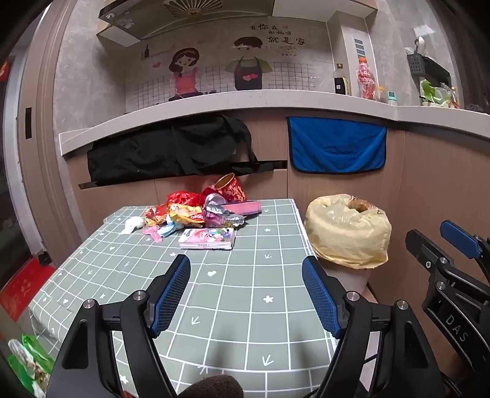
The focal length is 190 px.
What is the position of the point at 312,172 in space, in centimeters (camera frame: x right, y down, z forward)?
(20.6, -10.5, 54.9)

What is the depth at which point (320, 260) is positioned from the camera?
1.441 ft

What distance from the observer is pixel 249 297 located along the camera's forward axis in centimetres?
25.7

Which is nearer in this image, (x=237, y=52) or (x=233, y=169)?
(x=233, y=169)

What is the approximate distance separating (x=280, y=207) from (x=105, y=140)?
2.193 feet

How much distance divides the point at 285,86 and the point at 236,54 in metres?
0.356

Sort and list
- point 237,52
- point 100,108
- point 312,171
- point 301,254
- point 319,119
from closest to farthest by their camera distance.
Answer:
1. point 301,254
2. point 319,119
3. point 312,171
4. point 100,108
5. point 237,52

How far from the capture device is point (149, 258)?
1.136 feet

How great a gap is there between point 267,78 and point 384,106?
715mm

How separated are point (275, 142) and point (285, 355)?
20.23 inches

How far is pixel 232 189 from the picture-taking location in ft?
1.644

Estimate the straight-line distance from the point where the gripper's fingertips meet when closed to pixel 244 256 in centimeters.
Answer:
22.4

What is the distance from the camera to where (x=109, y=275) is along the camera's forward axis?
29.1 cm

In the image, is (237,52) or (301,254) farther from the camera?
(237,52)

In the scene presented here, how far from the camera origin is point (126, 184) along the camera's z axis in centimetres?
59.6

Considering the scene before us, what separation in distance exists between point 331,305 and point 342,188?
23.26 inches

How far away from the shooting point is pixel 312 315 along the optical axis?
8.49 inches

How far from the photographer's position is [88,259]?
33.0cm

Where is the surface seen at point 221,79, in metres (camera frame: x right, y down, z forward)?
(-0.142, -0.751, 0.917)

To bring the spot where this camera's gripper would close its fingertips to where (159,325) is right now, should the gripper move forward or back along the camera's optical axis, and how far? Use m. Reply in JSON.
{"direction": "back", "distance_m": 0.069}

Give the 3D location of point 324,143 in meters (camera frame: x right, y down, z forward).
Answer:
(0.237, -0.189, 0.509)

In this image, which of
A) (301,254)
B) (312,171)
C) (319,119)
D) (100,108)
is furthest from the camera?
(100,108)

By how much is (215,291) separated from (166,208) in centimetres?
33.2

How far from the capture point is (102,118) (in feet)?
2.508

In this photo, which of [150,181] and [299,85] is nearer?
[150,181]

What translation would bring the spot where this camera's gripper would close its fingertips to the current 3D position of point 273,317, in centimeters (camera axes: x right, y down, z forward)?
(3.8, 11.4, 9.1)

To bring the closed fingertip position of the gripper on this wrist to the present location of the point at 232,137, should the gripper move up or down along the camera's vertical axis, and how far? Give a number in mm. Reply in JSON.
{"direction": "up", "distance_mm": 235}
